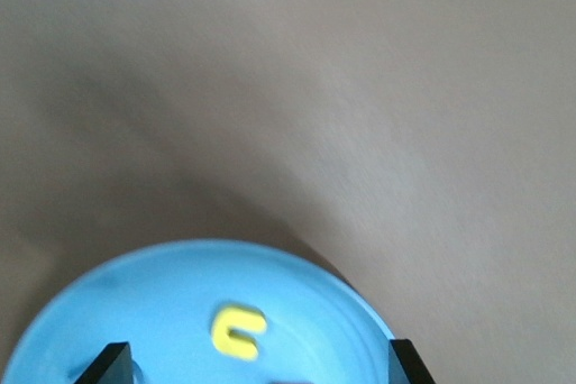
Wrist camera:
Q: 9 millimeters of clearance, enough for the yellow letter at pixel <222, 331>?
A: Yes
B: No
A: B
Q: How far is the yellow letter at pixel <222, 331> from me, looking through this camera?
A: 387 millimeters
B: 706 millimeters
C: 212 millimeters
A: C
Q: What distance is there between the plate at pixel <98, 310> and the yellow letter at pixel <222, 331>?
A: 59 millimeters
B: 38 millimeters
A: A
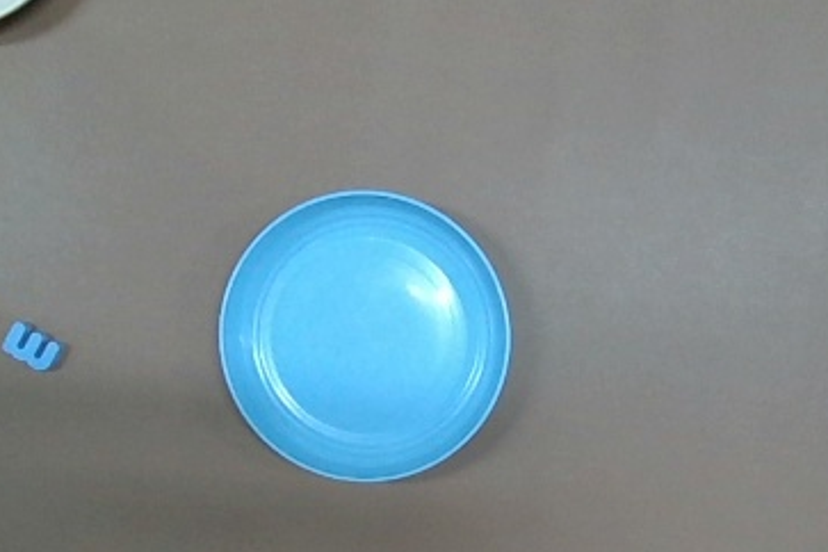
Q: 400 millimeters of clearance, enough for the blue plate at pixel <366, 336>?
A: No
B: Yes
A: B
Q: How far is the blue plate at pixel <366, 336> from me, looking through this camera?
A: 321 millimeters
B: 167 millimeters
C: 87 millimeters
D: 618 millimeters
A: D
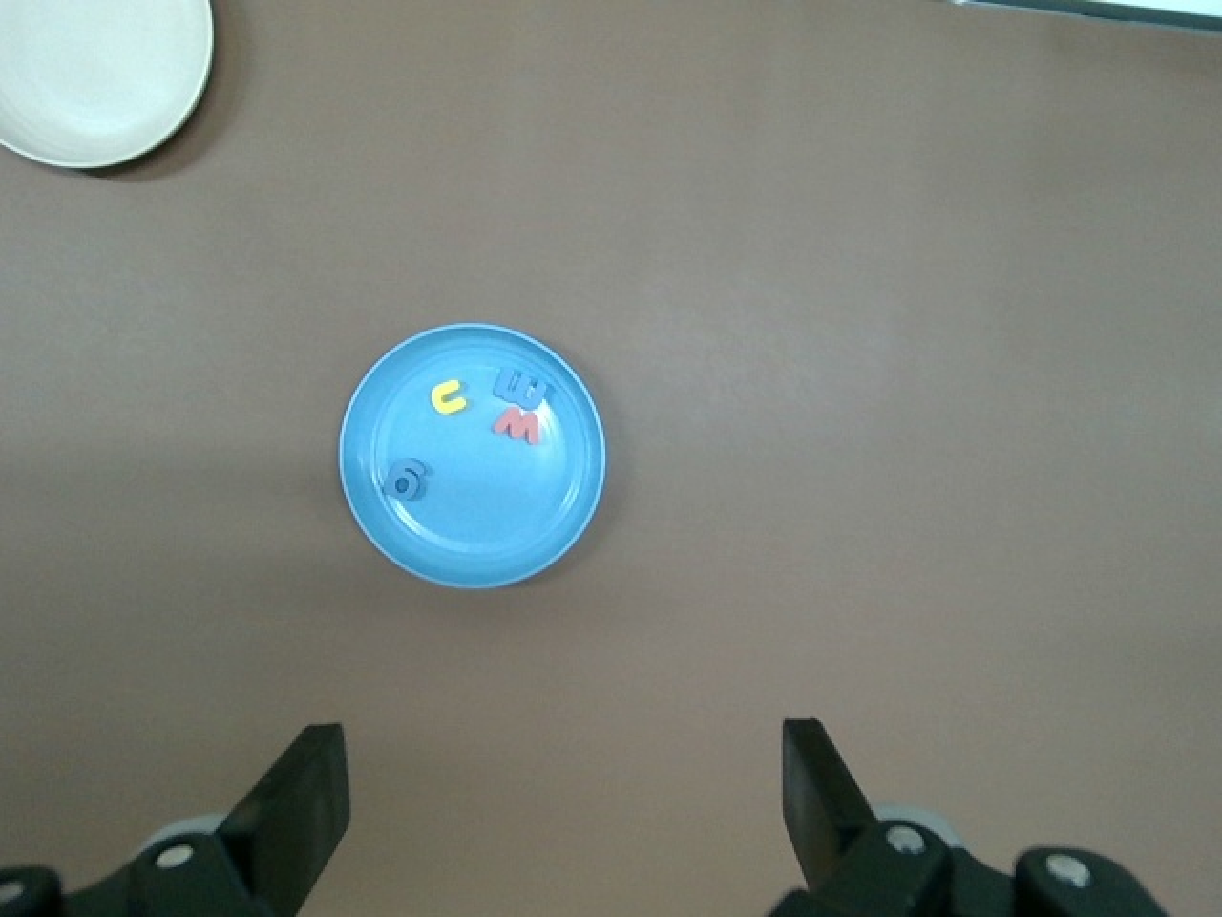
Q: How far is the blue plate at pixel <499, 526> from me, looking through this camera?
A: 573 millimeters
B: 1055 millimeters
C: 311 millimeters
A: A
